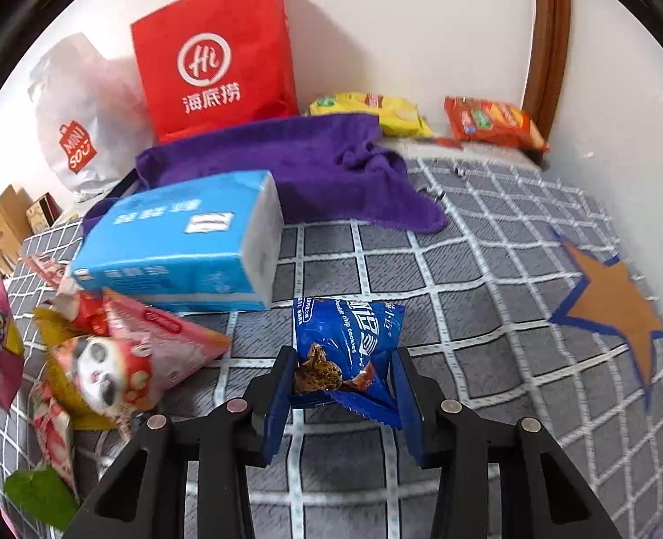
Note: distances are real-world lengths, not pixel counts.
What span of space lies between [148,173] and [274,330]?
0.328 metres

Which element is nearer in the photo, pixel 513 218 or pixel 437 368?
pixel 437 368

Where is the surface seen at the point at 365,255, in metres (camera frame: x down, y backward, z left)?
(-0.010, -0.194, -0.024)

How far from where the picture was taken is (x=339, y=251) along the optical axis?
19.9 centimetres

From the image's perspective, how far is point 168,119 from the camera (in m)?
0.333

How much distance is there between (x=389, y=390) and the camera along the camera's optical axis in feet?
0.327

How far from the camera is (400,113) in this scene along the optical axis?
1.156ft

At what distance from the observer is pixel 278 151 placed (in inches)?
12.81

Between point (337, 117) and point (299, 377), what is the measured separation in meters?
0.342

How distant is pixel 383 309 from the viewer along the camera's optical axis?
0.121 meters

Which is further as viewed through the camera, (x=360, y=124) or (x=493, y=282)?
(x=360, y=124)

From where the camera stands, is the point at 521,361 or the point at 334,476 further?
the point at 521,361

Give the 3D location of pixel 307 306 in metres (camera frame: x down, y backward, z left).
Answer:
(0.016, -0.121, 0.010)

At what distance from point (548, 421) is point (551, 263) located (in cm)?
13.7

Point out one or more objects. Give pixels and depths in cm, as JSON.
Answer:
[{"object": "blue chocolate-chip cookie packet", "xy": [343, 342], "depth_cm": 10.9}, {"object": "panda packet", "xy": [116, 364], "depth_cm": 9.3}, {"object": "purple towel", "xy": [303, 164], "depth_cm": 29.0}, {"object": "blue tissue pack", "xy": [183, 244], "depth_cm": 13.3}]

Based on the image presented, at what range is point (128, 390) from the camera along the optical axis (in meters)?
0.093

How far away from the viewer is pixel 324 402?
103 millimetres

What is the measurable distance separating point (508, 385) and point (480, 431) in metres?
0.081
